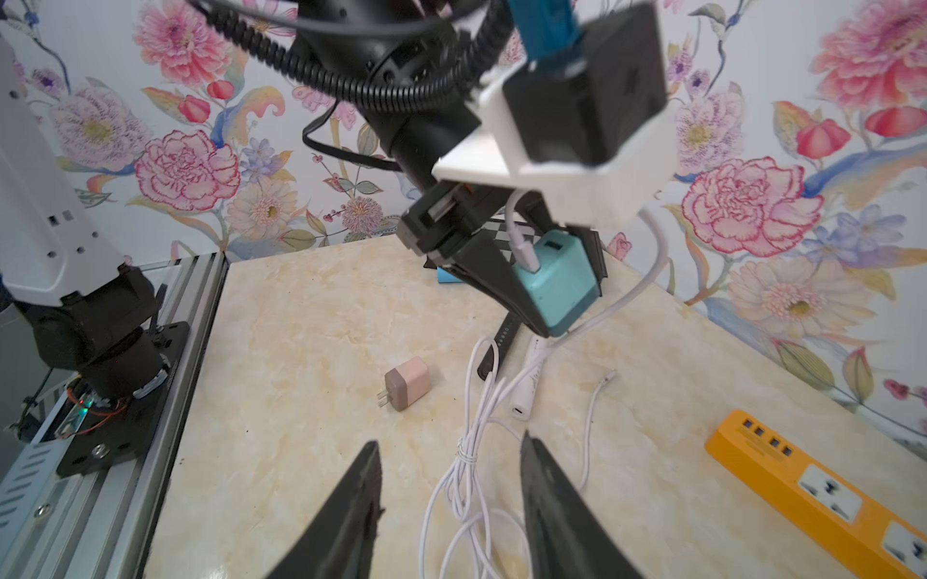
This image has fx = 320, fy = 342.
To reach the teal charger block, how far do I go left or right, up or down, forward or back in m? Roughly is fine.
0.05 m to the right; 0.01 m up; 0.09 m forward
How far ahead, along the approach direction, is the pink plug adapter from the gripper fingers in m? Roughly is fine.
0.21 m
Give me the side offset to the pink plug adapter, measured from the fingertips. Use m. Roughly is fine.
0.05 m to the left
